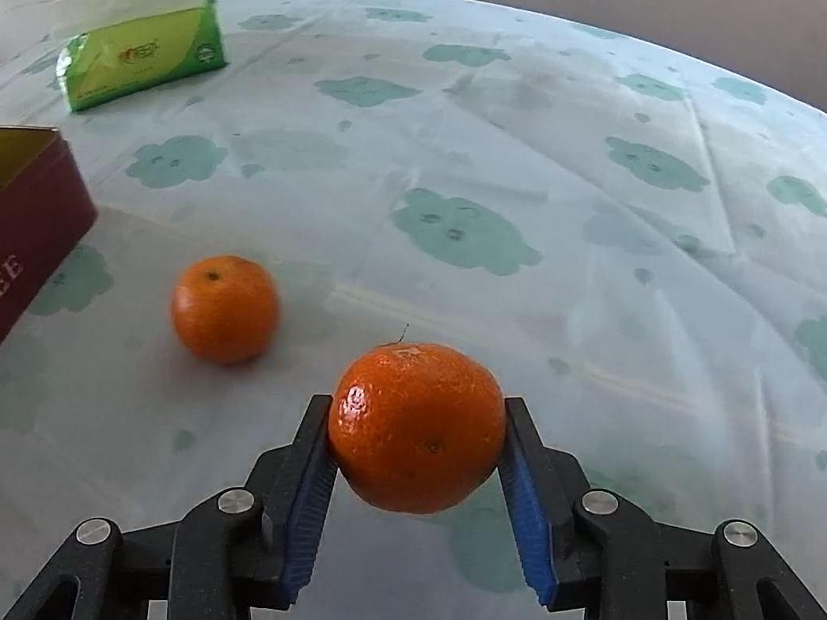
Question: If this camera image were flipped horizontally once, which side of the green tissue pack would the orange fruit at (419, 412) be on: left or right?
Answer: Left

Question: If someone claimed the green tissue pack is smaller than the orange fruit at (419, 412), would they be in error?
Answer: Yes

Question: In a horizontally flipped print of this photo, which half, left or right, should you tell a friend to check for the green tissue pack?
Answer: Right

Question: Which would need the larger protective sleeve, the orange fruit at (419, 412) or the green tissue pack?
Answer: The green tissue pack

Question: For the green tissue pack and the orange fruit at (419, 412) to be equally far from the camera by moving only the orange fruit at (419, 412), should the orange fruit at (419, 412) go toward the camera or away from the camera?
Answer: Away from the camera

